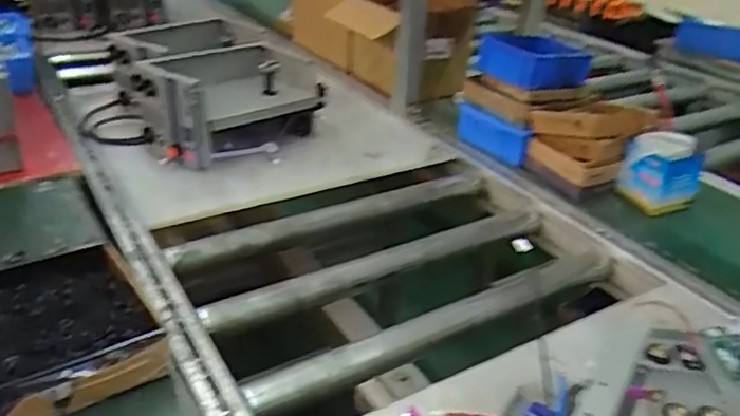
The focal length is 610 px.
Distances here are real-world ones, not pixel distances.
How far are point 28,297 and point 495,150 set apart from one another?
80.4 cm

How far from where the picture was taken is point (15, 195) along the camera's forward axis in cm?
90.9

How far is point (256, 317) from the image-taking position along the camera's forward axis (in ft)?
2.66

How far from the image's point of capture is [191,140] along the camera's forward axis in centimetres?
103.7

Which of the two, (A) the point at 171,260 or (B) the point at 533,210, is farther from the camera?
(B) the point at 533,210

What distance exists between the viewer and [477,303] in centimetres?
82.1

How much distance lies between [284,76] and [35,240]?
1.800 ft

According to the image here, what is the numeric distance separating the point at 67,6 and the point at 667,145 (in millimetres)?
1484

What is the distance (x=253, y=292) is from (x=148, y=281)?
0.435 ft

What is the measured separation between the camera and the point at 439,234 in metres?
0.97

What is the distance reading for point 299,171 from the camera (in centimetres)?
106.6

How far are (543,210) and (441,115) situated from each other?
0.38 metres

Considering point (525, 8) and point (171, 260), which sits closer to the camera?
point (171, 260)

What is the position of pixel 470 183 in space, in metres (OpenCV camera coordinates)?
(0.189, -0.046, 1.143)

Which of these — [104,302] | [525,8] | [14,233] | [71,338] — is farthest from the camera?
[525,8]

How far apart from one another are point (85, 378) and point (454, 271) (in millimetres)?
597

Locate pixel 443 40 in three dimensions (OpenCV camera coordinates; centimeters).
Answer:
(16.8, -38.3, 139.9)

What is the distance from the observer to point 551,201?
41.91 inches

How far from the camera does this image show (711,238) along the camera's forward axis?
104.6cm

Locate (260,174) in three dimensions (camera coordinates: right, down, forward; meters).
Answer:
(-0.186, -0.057, 1.038)

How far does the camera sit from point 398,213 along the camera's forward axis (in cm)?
108.3

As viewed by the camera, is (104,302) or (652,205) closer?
(104,302)

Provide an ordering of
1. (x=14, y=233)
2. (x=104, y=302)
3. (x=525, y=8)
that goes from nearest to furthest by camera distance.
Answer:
(x=104, y=302)
(x=14, y=233)
(x=525, y=8)
